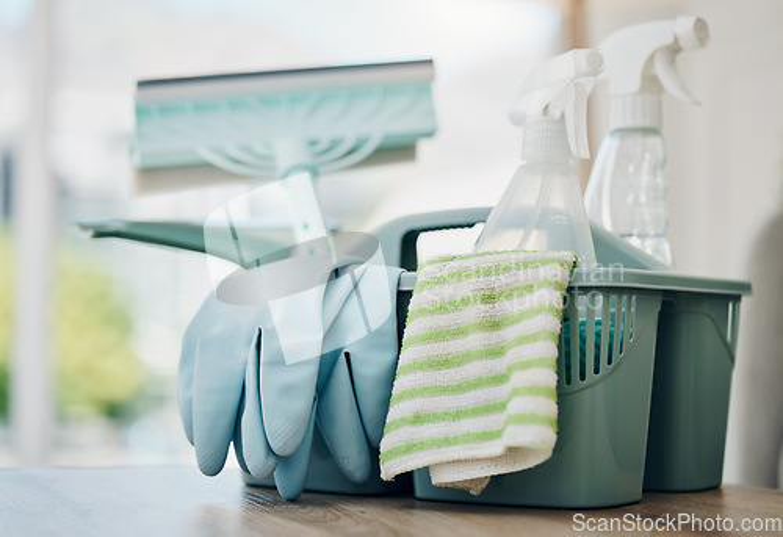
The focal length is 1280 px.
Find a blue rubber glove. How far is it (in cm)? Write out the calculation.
Pixel: (335, 384)
Endpoints: (276, 484), (389, 268)
Apparent size = sqrt((389 - 276)**2 + (484 - 268)**2) = 244 px
Real size ~ 18.6 cm
Depth = focal length * real size / apparent size = 1280 * 18.6 / 244 = 97.6 cm
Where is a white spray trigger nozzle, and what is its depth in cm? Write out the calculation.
Pixel: (561, 94)
Endpoints: (550, 118), (581, 49)
Apparent size = sqrt((581 - 550)**2 + (118 - 49)**2) = 76 px
Real size ~ 5.9 cm
Depth = focal length * real size / apparent size = 1280 * 5.9 / 76 = 99.4 cm
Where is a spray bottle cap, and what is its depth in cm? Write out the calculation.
Pixel: (649, 68)
Endpoints: (611, 127), (681, 18)
Apparent size = sqrt((681 - 611)**2 + (127 - 18)**2) = 130 px
Real size ~ 12.0 cm
Depth = focal length * real size / apparent size = 1280 * 12.0 / 130 = 118.2 cm
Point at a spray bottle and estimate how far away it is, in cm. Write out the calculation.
Pixel: (641, 130)
Endpoints: (625, 237), (653, 24)
Apparent size = sqrt((653 - 625)**2 + (237 - 24)**2) = 215 px
Real size ~ 20.1 cm
Depth = focal length * real size / apparent size = 1280 * 20.1 / 215 = 119.7 cm
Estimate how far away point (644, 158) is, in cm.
120.9
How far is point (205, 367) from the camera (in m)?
0.983
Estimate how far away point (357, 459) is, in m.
0.977
